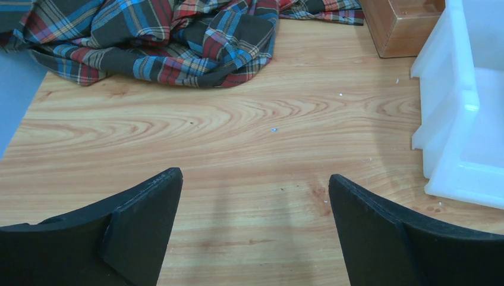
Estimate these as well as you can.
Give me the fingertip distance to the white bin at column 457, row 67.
16.2 centimetres

